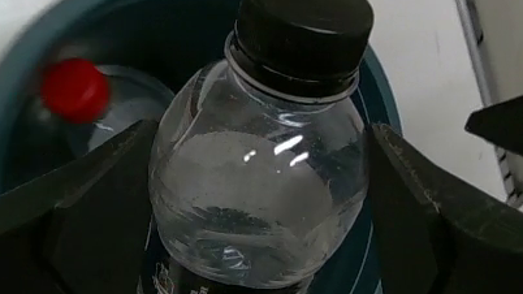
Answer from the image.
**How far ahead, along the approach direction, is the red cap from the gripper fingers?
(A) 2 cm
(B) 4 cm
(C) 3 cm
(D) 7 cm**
(D) 7 cm

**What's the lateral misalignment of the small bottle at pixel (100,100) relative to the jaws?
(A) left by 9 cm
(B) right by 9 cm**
(A) left by 9 cm

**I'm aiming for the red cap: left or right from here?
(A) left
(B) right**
(A) left

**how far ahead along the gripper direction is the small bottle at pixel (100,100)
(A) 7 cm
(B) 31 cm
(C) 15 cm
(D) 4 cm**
(A) 7 cm

